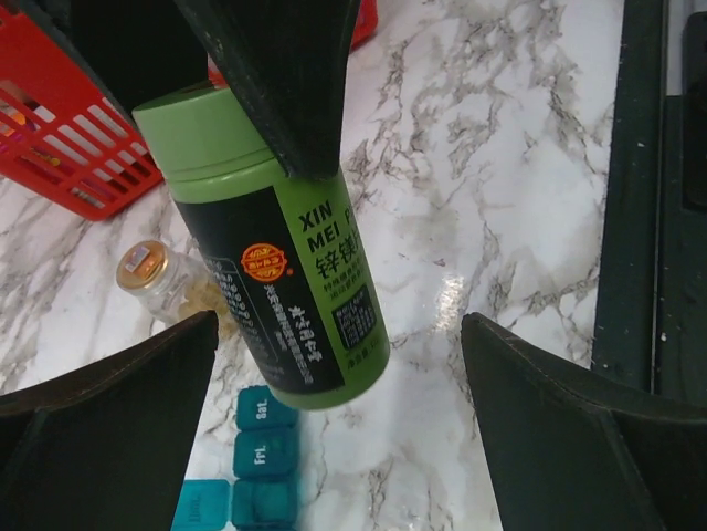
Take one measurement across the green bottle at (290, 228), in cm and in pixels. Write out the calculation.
True span ≈ 4.4 cm
Edge pixels: (211, 269), (349, 199)
Span in the image = √((349 − 211)² + (269 − 199)²) = 155 px
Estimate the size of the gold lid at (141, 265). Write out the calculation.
True span ≈ 3.8 cm
Edge pixels: (120, 287), (163, 244)
Span in the image = √((163 − 120)² + (287 − 244)²) = 61 px
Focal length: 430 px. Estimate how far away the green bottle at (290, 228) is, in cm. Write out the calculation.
Depth = focal length × true span / span in the image = 430 × 4.4 / 155 = 12.2 cm
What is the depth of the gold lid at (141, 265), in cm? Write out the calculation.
Depth = focal length × true span / span in the image = 430 × 3.8 / 61 = 26.8 cm
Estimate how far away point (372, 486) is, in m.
0.271
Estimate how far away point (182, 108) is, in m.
0.096
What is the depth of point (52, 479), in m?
0.071
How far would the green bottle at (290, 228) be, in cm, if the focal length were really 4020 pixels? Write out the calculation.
Depth = focal length × true span / span in the image = 4020 × 4.4 / 155 = 114.1 cm
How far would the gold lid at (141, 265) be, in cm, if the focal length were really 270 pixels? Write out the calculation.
Depth = focal length × true span / span in the image = 270 × 3.8 / 61 = 16.8 cm
